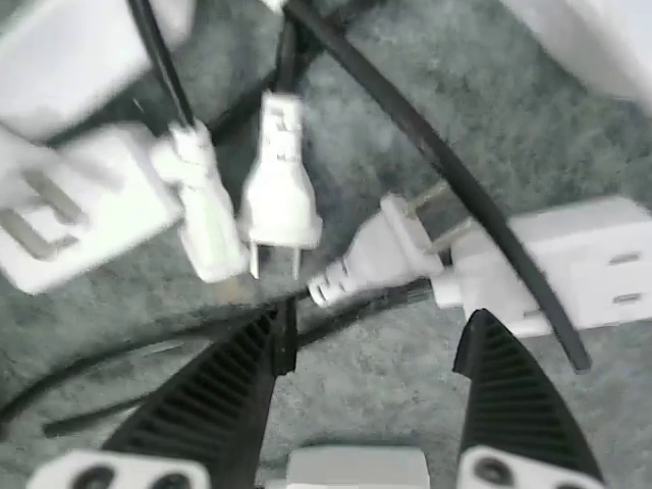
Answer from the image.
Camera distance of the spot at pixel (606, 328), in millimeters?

147

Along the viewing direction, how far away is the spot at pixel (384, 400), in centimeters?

16.1

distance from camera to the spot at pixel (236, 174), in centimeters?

13.1

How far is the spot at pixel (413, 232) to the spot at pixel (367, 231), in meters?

0.013

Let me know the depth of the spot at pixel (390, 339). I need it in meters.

0.151

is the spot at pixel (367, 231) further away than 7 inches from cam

No.

